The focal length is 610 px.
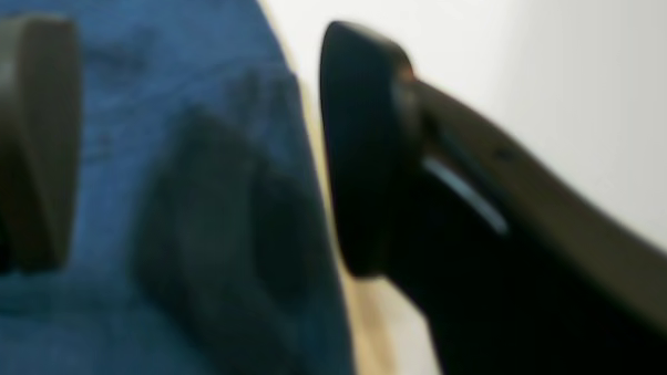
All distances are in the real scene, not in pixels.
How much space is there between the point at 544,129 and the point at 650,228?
29 mm

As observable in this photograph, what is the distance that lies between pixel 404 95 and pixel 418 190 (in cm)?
1.3

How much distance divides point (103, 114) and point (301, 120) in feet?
0.14

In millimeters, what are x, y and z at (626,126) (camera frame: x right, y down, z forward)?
(62, -14, 147)

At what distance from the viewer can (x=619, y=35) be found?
0.15m

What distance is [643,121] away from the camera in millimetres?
148

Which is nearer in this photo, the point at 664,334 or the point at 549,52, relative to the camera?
the point at 664,334

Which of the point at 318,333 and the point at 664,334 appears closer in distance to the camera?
the point at 664,334

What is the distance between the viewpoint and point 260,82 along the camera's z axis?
0.413ft

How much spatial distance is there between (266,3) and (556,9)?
66 millimetres

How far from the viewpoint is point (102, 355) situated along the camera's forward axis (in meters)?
0.13

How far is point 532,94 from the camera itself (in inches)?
5.78

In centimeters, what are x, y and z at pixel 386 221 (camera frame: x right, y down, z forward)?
(0.7, 0.5, 9.4)

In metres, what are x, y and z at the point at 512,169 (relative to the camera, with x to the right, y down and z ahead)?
(0.021, -0.003, 0.081)

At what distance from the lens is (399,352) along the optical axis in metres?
0.13

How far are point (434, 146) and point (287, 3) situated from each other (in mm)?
75

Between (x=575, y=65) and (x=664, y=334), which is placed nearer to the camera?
(x=664, y=334)

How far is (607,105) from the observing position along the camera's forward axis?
14.7 cm

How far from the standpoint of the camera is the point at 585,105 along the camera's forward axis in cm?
14.7

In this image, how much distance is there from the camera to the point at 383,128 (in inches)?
3.57

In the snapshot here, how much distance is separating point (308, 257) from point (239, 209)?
0.054 feet
